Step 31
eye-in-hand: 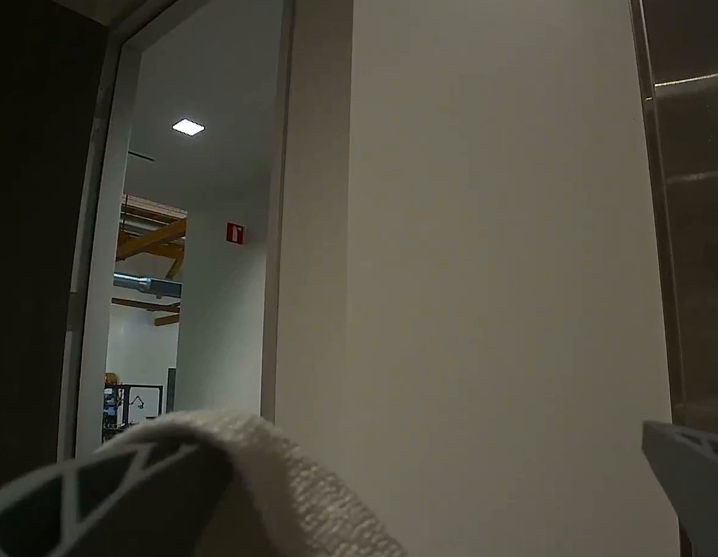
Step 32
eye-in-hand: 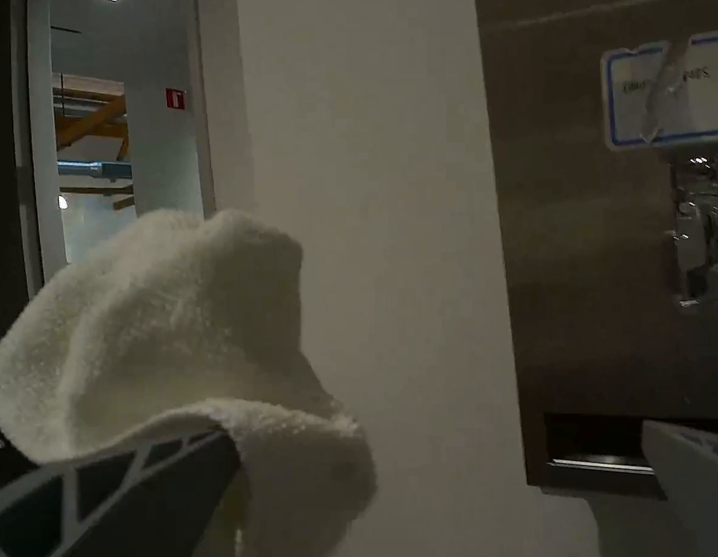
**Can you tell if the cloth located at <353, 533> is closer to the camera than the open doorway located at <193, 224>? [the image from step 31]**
Yes.

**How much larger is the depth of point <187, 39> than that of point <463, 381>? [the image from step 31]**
It's 6.5 ft farther away.

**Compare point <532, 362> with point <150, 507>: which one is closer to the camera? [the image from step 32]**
Point <150, 507>.

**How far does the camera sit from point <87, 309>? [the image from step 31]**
It's about 5.6 ft away.

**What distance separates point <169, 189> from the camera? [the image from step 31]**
Close to 13.4 ft.

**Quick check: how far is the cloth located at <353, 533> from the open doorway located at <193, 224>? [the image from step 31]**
About 14.5 ft apart.

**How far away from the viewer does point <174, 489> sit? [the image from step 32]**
Its depth is about 0.3 ft.

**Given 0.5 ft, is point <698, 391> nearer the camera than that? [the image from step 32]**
No.

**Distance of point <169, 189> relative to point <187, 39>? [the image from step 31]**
That's roughly 5.8 ft.

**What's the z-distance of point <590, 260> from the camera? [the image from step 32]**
The camera is 1.1 ft from point <590, 260>.

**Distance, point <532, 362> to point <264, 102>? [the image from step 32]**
Roughly 1.3 ft.

